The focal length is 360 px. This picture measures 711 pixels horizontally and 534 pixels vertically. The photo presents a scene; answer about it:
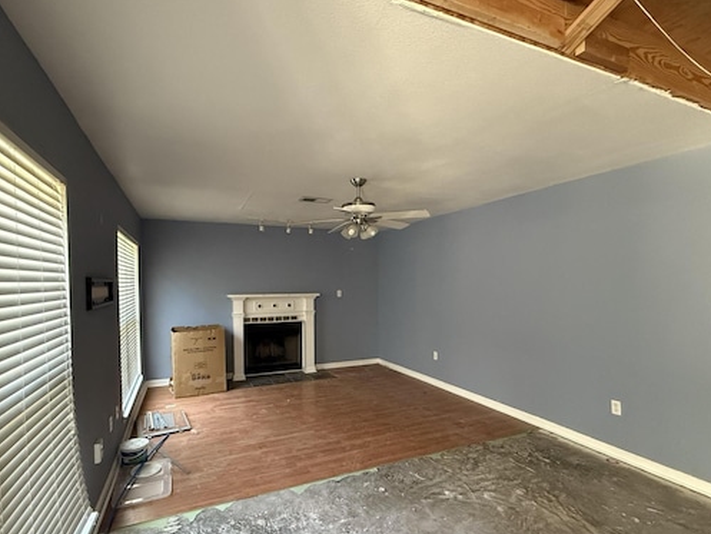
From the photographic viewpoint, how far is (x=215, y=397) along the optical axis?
14.9 feet

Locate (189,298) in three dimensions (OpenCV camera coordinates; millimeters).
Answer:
(-2506, 492, 5254)

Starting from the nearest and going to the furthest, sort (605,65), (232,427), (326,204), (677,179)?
(605,65)
(677,179)
(232,427)
(326,204)

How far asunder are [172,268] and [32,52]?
13.2ft

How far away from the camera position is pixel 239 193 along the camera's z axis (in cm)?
379

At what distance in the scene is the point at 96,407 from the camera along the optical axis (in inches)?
88.0

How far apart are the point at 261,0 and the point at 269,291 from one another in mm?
4780

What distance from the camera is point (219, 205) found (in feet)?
14.2

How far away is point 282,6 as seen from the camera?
1333mm

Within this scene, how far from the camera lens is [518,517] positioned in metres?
2.21

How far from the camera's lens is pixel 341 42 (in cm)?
152

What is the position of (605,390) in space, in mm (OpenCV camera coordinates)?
(2167, 1086, 3149)

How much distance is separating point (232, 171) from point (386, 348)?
4.23m

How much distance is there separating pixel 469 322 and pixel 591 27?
3.54 m

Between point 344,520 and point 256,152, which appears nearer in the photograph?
point 344,520

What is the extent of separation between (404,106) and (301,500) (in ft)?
8.40

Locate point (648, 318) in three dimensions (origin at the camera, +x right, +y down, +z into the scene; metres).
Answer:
(2.31, 0.42, 2.91)

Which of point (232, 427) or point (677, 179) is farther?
point (232, 427)

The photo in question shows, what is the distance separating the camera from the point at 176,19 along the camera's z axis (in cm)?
137

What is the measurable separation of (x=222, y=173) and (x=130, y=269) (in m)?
2.06

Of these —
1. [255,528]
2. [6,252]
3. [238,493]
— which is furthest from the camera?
[238,493]

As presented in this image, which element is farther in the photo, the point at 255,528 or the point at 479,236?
the point at 479,236

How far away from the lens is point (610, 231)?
3.21 metres
